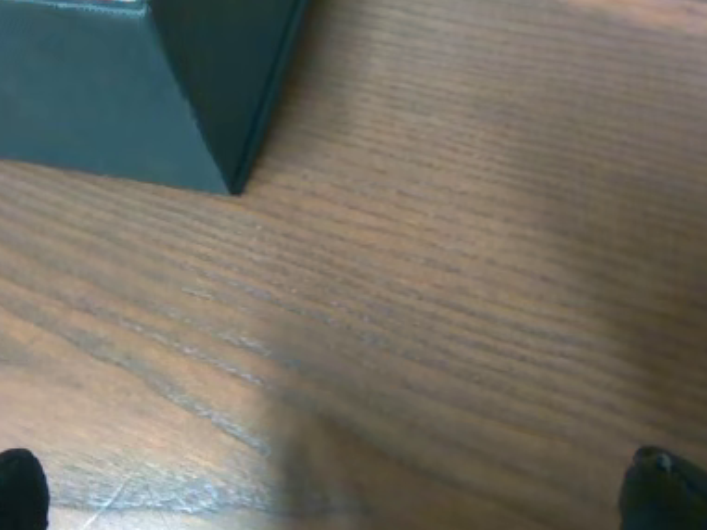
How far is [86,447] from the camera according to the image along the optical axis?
0.536 feet

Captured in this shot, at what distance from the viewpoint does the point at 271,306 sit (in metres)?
0.178

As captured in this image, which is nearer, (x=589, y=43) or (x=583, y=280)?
(x=583, y=280)

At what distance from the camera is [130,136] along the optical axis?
17.2 centimetres

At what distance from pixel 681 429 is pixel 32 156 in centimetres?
21.3

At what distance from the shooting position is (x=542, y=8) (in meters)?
0.220

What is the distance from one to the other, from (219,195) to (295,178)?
0.025 m

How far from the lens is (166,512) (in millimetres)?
155

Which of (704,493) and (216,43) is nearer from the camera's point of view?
(704,493)

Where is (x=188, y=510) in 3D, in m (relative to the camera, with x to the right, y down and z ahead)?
(-0.044, 0.065, 0.155)

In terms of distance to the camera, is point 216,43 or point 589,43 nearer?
point 216,43

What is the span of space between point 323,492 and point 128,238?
100 mm

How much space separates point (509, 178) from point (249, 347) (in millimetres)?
96

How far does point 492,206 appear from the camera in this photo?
18.8 centimetres

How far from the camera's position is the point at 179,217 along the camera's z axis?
0.192m

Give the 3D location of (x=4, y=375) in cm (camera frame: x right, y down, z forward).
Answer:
(-10.4, 3.3, 17.3)

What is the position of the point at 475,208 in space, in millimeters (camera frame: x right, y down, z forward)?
(37, -17, 188)

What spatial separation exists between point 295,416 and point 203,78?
94 mm

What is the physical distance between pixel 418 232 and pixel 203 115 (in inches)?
2.82

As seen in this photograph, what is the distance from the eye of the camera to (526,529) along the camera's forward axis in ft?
0.493

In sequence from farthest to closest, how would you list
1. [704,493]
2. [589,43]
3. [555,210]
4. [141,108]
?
[589,43]
[555,210]
[141,108]
[704,493]

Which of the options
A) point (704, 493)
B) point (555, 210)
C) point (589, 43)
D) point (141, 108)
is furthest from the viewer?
point (589, 43)

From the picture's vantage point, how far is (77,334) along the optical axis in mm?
177
